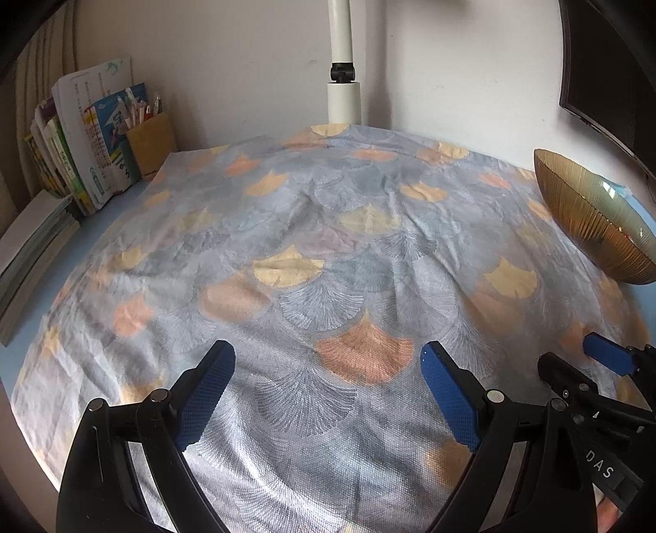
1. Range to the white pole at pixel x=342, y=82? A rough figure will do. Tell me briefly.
About 26 cm from the camera.
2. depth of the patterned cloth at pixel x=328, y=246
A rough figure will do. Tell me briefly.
Roughly 20 cm from the viewpoint.
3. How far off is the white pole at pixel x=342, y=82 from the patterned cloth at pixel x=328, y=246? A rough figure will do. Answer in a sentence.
They're about 24 cm apart.
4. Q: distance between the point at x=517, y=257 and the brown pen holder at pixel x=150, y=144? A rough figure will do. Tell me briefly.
Close to 58 cm.
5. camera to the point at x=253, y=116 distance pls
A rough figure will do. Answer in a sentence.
The point at x=253, y=116 sits about 38 cm away.
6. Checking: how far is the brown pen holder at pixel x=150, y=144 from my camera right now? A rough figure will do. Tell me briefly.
Maybe 35 cm.
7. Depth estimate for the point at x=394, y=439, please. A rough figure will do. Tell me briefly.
Somewhere near 10 cm.
